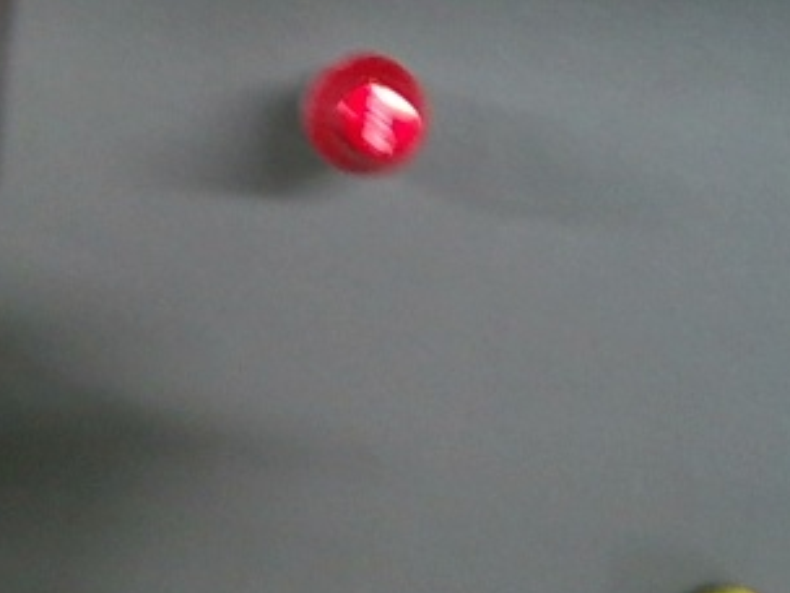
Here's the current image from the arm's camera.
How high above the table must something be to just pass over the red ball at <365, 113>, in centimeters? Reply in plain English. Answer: Measured up from the table, the highest point of the red ball at <365, 113> is at 18.7 cm.
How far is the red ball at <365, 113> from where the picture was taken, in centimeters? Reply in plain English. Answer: The depth of the red ball at <365, 113> is 35.5 cm.
